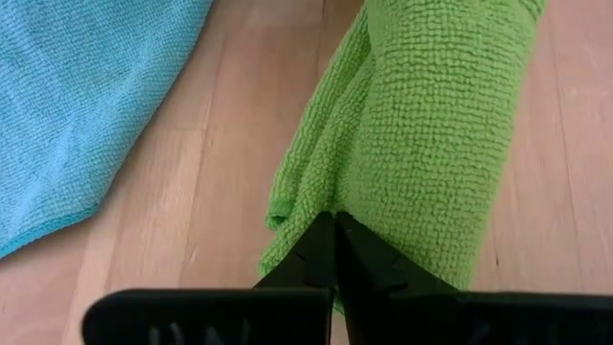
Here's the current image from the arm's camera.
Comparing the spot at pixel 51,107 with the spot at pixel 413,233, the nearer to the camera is the spot at pixel 413,233.
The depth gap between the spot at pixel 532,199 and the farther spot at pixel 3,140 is 30 mm.
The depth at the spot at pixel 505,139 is 89 mm.
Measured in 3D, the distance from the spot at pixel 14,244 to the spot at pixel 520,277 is 178 mm.
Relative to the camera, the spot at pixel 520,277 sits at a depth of 93 mm.
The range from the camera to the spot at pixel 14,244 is 117 mm.
